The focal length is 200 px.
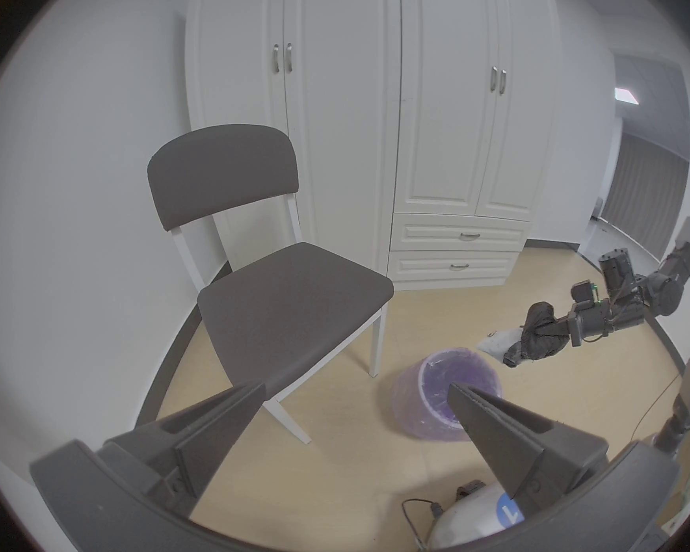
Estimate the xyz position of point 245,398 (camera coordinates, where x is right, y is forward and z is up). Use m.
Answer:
(-0.043, 0.074, -0.052)

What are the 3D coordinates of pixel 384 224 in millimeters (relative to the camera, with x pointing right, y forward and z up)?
(169, 869, 226)

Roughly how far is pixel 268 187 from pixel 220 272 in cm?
90.1

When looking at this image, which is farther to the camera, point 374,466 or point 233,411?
point 374,466

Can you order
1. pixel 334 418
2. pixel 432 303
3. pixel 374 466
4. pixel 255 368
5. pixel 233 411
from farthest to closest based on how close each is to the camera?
pixel 432 303 → pixel 334 418 → pixel 374 466 → pixel 255 368 → pixel 233 411

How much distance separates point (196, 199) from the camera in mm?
394

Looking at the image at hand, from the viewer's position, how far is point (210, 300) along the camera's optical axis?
17.23 inches

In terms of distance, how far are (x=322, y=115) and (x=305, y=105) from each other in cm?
7.2

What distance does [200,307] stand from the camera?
1.394 ft

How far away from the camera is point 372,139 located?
0.666m

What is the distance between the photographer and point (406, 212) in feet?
2.732

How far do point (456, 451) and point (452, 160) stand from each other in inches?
41.54

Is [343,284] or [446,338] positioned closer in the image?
[343,284]

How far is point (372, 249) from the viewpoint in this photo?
94.2cm

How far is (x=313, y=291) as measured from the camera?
448 mm

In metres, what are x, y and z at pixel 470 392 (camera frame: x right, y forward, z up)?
(0.054, 0.070, -0.050)

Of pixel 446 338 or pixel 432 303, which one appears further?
pixel 432 303

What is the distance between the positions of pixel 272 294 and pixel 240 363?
0.176m

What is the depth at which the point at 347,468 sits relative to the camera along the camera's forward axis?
455 mm

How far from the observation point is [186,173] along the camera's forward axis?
359 millimetres

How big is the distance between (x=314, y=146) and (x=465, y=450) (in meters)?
1.165

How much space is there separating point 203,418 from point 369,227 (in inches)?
34.57

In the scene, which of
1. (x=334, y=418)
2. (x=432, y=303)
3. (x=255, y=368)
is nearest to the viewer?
(x=255, y=368)
